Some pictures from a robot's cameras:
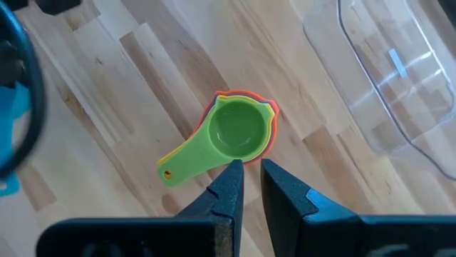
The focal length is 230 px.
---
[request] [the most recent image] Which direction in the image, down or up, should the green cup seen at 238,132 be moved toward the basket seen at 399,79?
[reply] up
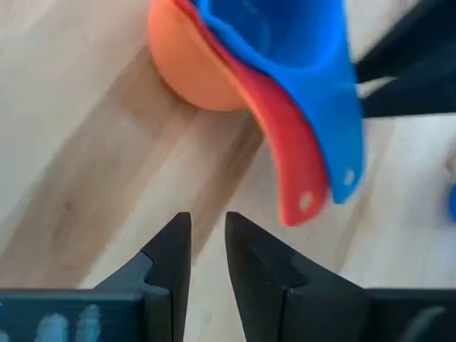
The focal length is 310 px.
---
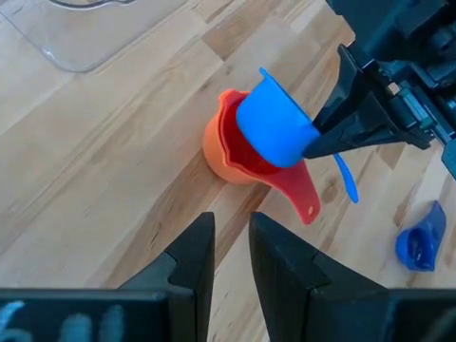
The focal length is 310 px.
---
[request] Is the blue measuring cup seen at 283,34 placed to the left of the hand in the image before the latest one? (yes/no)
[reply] No.
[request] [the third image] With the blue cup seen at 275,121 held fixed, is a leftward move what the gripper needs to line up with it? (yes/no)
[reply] No.
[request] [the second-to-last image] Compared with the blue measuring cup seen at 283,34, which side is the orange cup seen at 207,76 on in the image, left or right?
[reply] left
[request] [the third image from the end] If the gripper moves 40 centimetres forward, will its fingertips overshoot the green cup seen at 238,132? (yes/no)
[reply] Yes.
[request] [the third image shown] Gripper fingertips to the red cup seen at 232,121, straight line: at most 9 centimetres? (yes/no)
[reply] No.
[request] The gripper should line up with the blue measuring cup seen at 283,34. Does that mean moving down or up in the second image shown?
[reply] up
